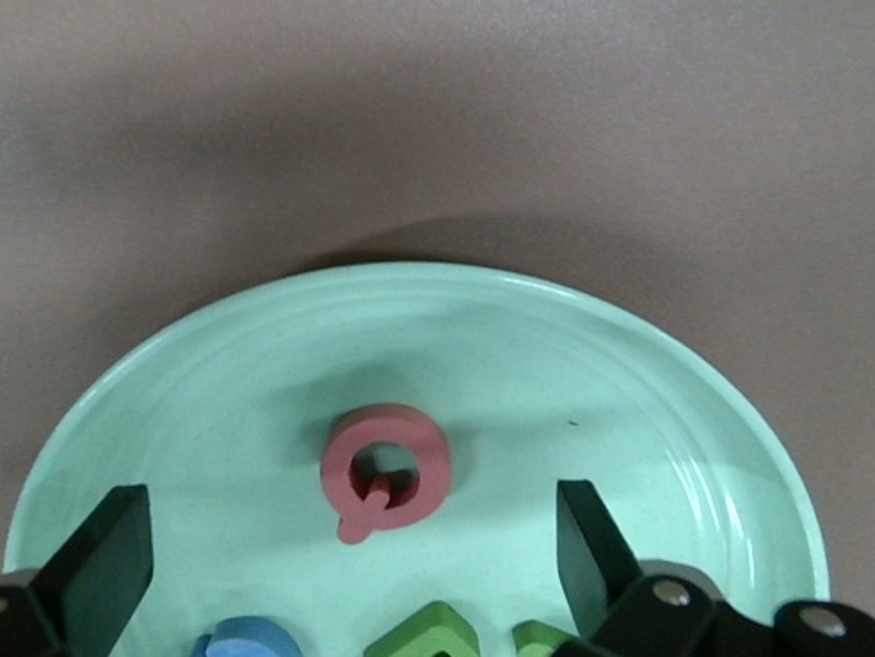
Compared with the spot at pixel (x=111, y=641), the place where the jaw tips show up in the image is higher.
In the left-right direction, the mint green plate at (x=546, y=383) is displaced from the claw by 5cm right.
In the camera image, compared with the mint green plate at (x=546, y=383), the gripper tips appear lower.
